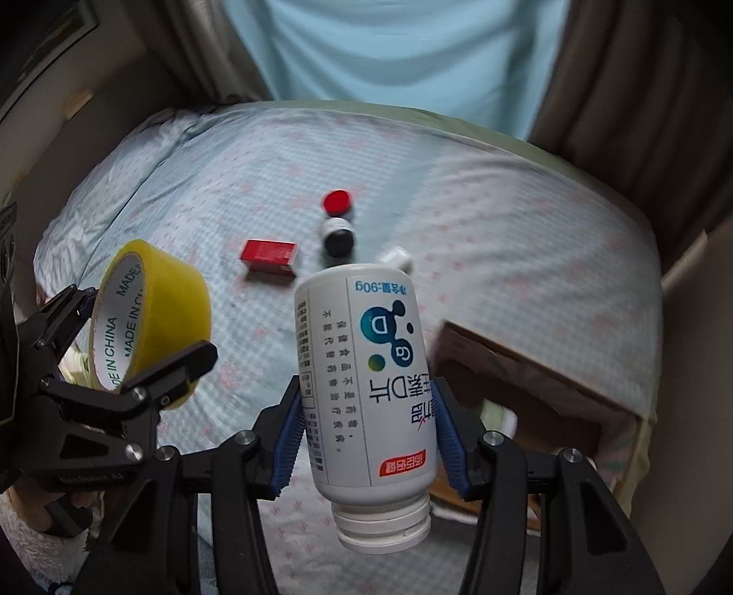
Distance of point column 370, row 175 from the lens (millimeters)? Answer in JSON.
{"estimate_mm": 523}
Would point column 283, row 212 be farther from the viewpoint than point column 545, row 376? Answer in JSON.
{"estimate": true}
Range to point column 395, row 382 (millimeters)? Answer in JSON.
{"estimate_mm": 86}
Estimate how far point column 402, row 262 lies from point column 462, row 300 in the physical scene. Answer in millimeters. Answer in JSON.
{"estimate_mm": 107}
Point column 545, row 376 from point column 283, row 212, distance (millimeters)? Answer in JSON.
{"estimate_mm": 521}
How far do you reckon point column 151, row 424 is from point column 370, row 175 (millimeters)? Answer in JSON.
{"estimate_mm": 557}
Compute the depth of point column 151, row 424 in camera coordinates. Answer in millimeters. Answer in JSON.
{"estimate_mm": 77}
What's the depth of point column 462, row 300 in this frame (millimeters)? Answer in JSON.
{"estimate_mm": 402}
